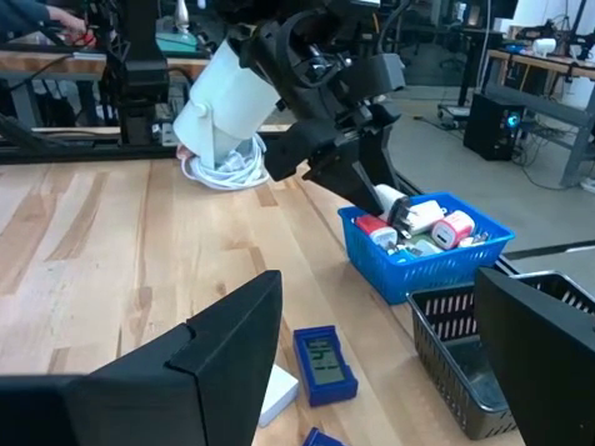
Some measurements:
Question: if the hand moves 13 cm straight ahead, does it still fall short of the blue bin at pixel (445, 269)
True or false?
Answer: True

Question: teleop check: sideways distance from claw to the blue bin? Round it.
Answer: Maybe 8 cm to the right.

